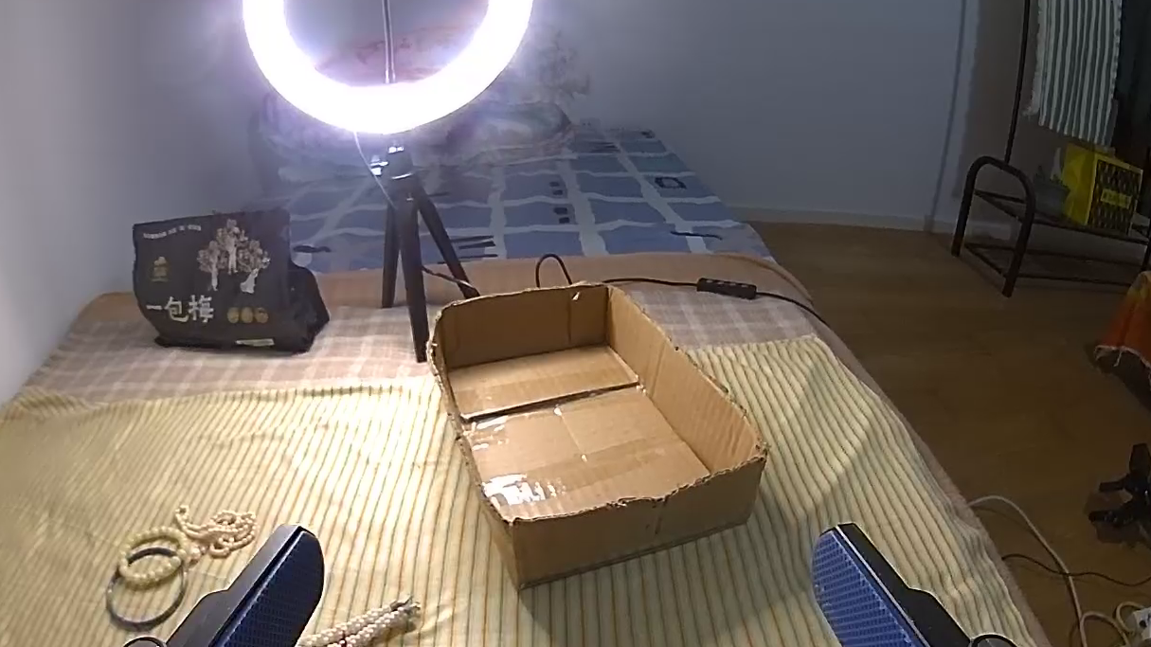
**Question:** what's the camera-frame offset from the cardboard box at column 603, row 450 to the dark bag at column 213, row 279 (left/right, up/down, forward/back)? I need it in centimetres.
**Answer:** 40.2 centimetres to the left, 15.1 centimetres up, 10.7 centimetres forward

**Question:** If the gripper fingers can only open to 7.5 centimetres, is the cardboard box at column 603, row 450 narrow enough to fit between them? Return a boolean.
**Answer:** False

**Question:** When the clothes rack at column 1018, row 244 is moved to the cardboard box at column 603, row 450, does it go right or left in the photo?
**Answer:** Left

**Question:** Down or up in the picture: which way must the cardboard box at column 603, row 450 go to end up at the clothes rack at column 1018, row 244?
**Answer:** Up

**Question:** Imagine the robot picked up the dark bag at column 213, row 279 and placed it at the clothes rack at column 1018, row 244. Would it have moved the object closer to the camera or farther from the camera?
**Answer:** Farther

